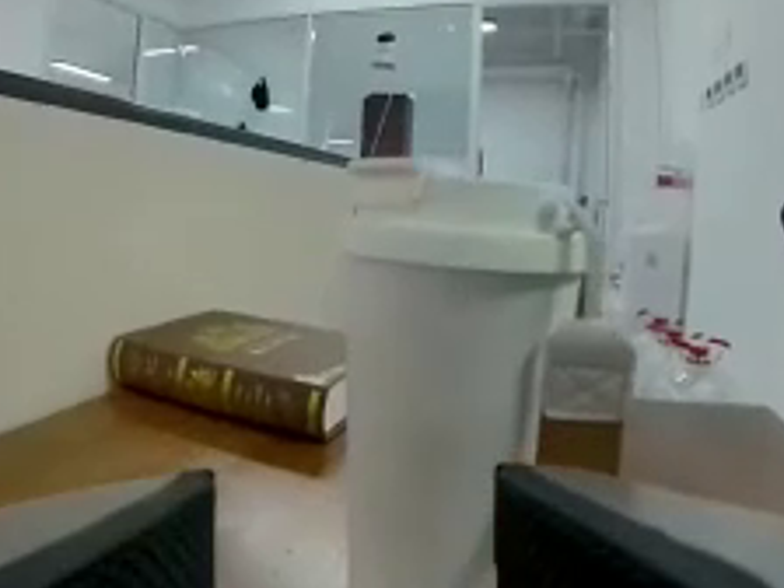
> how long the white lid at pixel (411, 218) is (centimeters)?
7 cm.
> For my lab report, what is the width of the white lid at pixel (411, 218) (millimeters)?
24 mm.
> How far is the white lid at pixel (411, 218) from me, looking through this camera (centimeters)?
15 cm.
